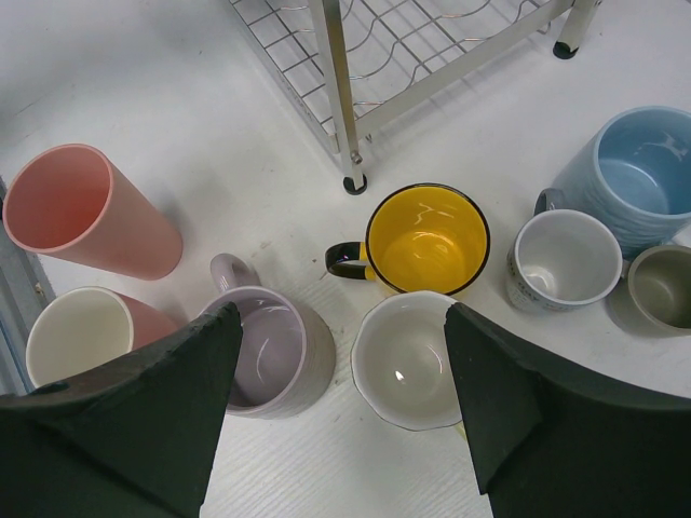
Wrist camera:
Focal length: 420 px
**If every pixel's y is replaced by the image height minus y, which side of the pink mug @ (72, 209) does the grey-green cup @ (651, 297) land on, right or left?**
right

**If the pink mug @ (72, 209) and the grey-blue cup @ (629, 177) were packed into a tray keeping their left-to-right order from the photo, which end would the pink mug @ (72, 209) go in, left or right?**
left

